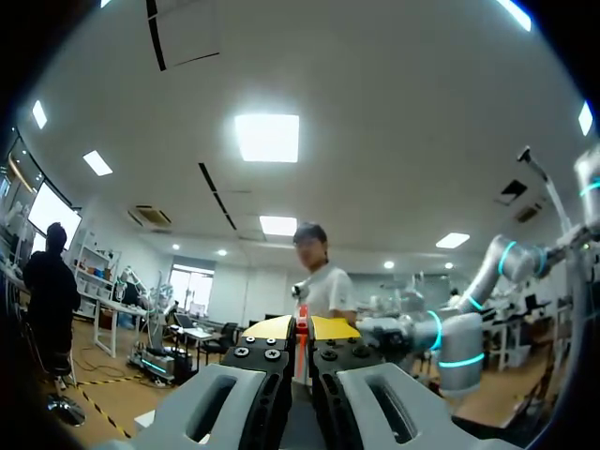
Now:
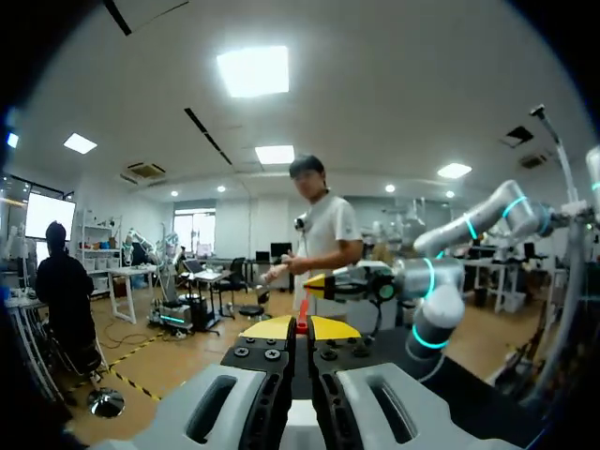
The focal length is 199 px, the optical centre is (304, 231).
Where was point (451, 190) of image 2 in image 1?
[450, 261]
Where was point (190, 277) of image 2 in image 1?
[179, 330]
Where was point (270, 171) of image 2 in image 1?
[272, 241]
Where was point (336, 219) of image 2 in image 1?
[331, 289]
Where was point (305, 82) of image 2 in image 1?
[312, 154]
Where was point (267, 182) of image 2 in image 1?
[268, 252]
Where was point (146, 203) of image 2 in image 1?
[147, 249]
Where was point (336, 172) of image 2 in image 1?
[336, 248]
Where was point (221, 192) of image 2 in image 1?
[222, 256]
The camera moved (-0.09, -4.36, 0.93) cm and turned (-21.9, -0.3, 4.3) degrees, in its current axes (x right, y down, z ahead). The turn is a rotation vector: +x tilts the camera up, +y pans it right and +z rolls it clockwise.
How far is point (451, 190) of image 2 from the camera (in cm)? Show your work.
In image 1: (450, 261)
Lens distortion: too large to triangulate
Estimated depth ≈ 428.1 cm
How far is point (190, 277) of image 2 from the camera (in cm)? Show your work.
In image 1: (179, 330)
Lens distortion: too large to triangulate
Estimated depth ≈ 203.9 cm
